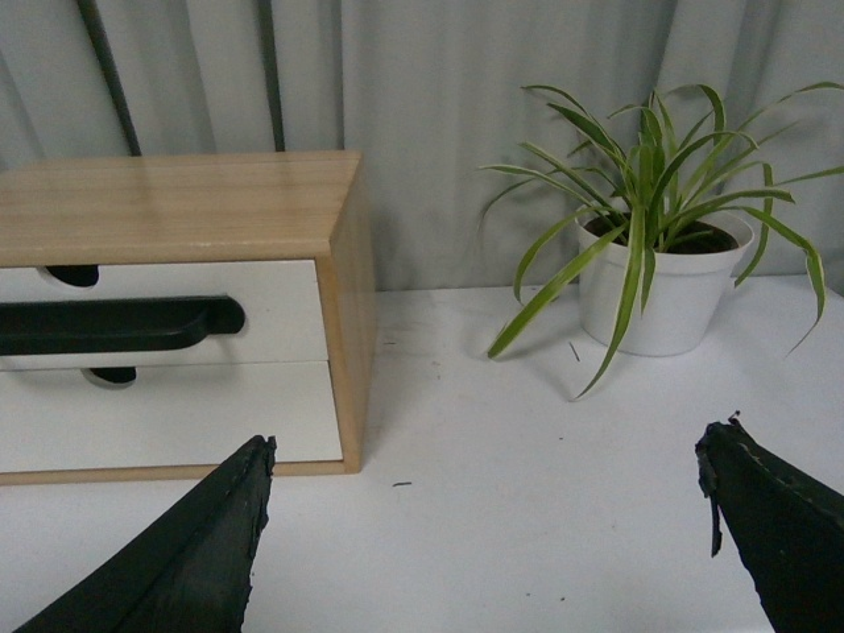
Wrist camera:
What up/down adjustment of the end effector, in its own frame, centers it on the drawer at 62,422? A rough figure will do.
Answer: down 8 inches
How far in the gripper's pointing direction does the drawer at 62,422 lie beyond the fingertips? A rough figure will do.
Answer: approx. 9 inches
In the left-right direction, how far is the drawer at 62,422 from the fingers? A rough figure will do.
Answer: left 11 inches
